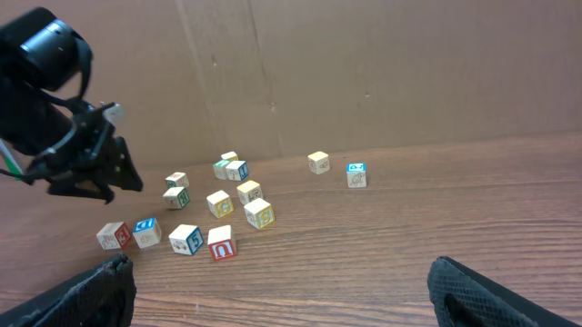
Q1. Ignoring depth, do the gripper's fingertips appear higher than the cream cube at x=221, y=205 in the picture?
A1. no

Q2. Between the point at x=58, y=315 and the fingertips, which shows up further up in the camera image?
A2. the fingertips

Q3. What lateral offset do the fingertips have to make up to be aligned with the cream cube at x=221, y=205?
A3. left by 110 millimeters

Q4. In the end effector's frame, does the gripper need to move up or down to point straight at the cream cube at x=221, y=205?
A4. down

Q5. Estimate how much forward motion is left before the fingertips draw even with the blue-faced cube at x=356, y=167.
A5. 364 millimeters

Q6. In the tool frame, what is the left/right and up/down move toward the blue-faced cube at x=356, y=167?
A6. right by 109 millimeters, down by 137 millimeters

